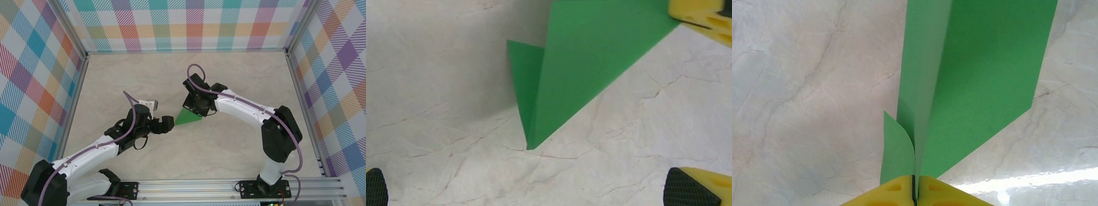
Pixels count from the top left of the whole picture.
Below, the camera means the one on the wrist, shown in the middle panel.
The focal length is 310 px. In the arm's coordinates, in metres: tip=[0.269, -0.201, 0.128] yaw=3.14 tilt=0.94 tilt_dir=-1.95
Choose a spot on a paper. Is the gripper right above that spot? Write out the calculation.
Paper: pixel (606, 33)
Going straight down, the gripper lands at: (438, 191)
Error right in the picture ≈ 0.070 m
Error up in the picture ≈ 0.082 m
Picture right, in the arm's axes = (cos(yaw), sin(yaw)) = (cos(3.14), sin(3.14)) = (-1.000, 0.002)
Picture up, in the arm's axes = (-sin(yaw), cos(yaw)) = (-0.002, -1.000)
Move = error right × picture right + error up × picture up = 0.070 × (-1.000, 0.002) + 0.082 × (-0.002, -1.000) = (-0.070, -0.082) m
Goal = tip + move = (0.269, -0.201) + (-0.070, -0.082) = (0.199, -0.283) m
Distance to move = √((-0.070)² + (-0.082)²) = 0.108 m
Lined up (within 0.02 m)? 0.108 ≥ 0.02, so no
